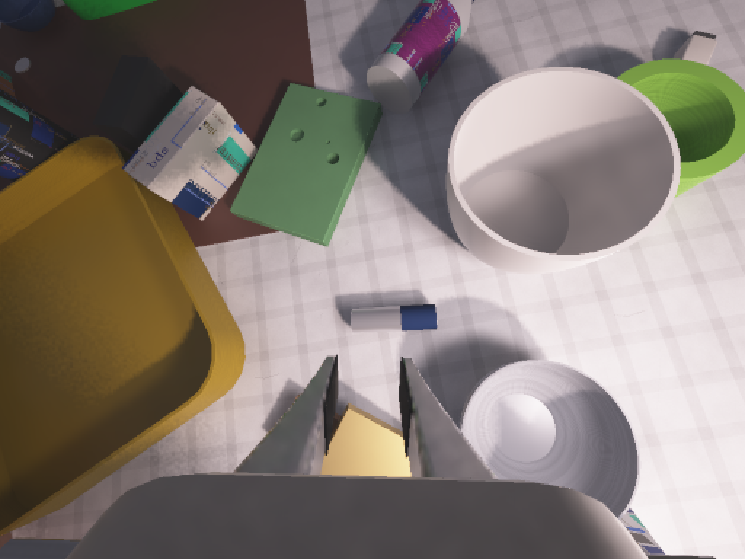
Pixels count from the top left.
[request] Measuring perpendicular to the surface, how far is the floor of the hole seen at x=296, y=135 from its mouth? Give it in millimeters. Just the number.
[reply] 5
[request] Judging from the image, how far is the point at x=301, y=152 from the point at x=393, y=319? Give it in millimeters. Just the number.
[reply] 184
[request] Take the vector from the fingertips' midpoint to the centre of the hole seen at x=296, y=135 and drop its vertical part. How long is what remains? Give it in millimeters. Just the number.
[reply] 233
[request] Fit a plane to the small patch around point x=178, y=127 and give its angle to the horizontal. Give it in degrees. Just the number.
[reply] 0
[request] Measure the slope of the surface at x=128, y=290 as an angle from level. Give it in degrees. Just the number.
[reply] 0
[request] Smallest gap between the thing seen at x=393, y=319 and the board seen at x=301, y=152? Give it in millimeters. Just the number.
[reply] 65
